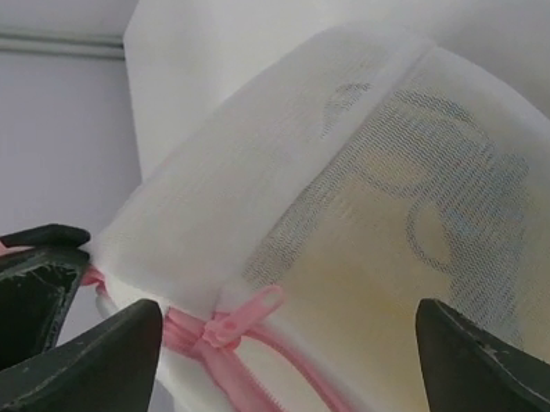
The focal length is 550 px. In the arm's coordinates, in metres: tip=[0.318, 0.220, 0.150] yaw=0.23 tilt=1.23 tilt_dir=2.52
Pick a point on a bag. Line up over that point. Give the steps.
Bag: pixel (374, 178)
Going straight down, the gripper lands at: (359, 300)
Offset right in the image ~ -0.008 m, ignoring height (the point only appears right of the landing spot because of the viewpoint)
Offset up in the image ~ 0.036 m
Image right, in the arm's axes = (cos(yaw), sin(yaw)) = (cos(0.23), sin(0.23)) = (0.974, 0.228)
Image up, in the arm's axes = (-sin(yaw), cos(yaw)) = (-0.228, 0.974)
Move = offset right * image right + offset up * image up = -0.008 * (0.974, 0.228) + 0.036 * (-0.228, 0.974) = (-0.016, 0.033) m
New position = tip + move = (0.318, 0.220) + (-0.016, 0.033) = (0.302, 0.253) m
Distance to move = sqrt((-0.016)**2 + 0.033**2) = 0.037 m
Lined up to begin with (within 0.02 m)? 0.037 >= 0.02, so no
